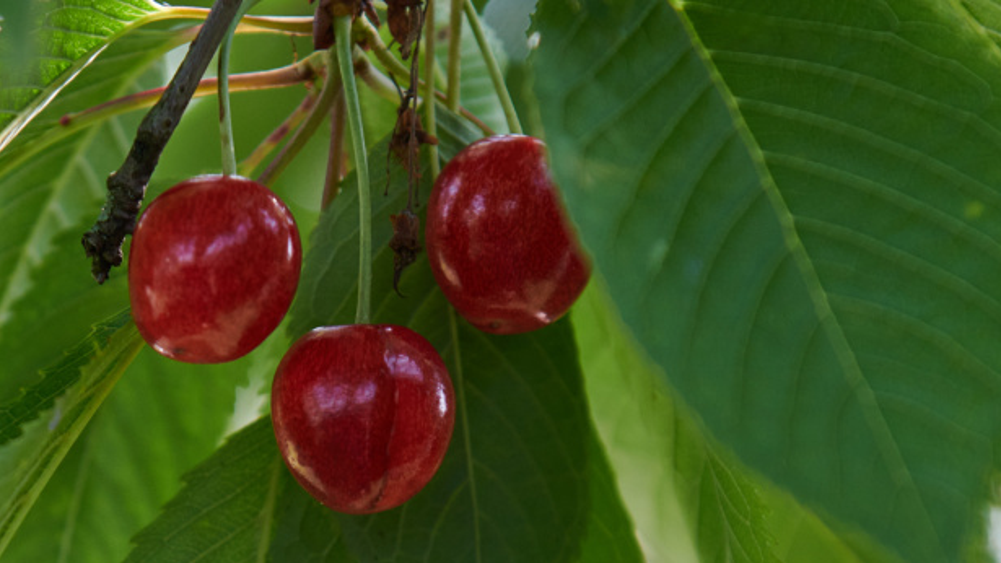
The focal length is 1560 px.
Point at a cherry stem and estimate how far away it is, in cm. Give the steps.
Location: (360, 168)
Opposite edges: (344, 15), (370, 321)
Span in pixels = √((370 − 344)² + (321 − 15)²) = 307 px
Actual span ≈ 3.7 cm
Depth = focal length × actual span ÷ span in pixels = 1560 × 3.7 ÷ 307 = 18.8 cm
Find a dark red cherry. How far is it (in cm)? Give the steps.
Location: (503, 238)
Opposite edges: (480, 140), (526, 331)
Span in pixels = √((526 − 480)² + (331 − 140)²) = 196 px
Actual span ≈ 2.3 cm
Depth = focal length × actual span ÷ span in pixels = 1560 × 2.3 ÷ 196 = 18.3 cm
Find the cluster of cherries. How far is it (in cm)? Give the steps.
Location: (360, 370)
Opposite edges: (148, 340), (588, 279)
Span in pixels = √((588 − 148)² + (340 − 279)²) = 444 px
Actual span ≈ 5.1 cm
Depth = focal length × actual span ÷ span in pixels = 1560 × 5.1 ÷ 444 = 17.9 cm
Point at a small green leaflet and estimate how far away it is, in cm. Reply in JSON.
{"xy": [490, 451], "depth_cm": 20.2}
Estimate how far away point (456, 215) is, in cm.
18.4
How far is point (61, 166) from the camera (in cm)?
26.2
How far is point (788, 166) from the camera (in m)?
0.155
